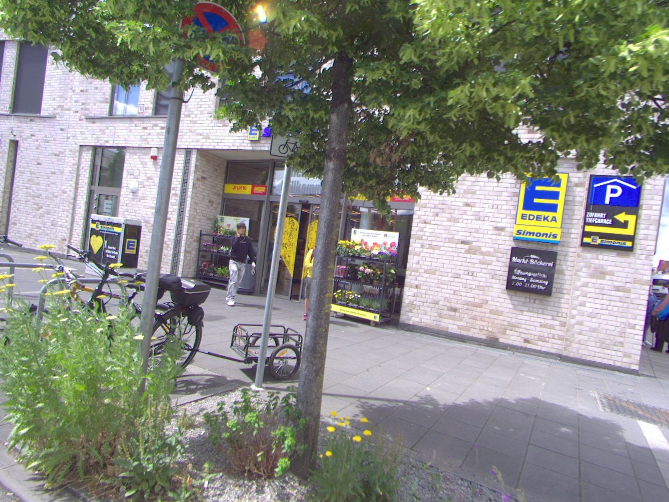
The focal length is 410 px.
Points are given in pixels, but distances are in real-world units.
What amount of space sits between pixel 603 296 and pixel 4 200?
1814 cm

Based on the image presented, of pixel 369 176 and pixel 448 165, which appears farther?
pixel 369 176

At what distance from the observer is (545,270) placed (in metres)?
7.53

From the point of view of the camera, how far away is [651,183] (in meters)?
2.29

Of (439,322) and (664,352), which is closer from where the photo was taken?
(439,322)

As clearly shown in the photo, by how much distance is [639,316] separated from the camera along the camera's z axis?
6.95 metres

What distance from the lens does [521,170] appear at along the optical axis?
2152 mm

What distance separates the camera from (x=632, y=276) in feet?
23.0

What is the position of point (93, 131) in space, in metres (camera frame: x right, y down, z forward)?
(-7.66, -3.65, 13.37)

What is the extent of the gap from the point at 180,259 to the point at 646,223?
35.0 ft

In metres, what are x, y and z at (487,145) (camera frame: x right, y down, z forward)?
(0.81, -0.54, 2.18)

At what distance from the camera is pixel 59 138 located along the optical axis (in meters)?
14.0

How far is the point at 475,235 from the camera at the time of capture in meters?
8.24

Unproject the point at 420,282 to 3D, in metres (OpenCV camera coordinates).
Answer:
(1.81, 0.65, 8.66)

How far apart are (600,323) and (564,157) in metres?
6.27

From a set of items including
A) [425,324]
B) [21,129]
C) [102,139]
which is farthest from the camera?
[21,129]

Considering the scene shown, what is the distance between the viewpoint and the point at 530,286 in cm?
764

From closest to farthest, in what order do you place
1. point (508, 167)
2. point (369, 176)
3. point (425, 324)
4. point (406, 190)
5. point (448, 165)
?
1. point (508, 167)
2. point (448, 165)
3. point (369, 176)
4. point (406, 190)
5. point (425, 324)

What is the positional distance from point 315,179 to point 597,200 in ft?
19.4

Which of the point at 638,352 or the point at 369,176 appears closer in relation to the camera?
the point at 369,176

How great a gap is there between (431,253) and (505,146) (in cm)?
638

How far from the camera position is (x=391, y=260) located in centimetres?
895

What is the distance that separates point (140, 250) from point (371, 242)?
6.94 metres
